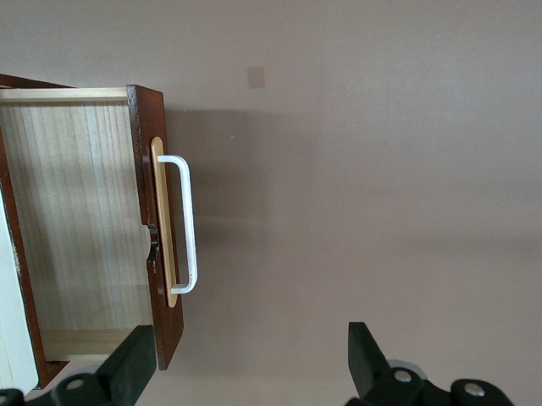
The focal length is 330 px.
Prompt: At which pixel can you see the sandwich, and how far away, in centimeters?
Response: The camera can't see the sandwich from here.

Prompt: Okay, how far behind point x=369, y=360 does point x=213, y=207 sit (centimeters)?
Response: That's about 41.6 centimeters.

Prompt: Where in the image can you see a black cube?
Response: I don't see a black cube.

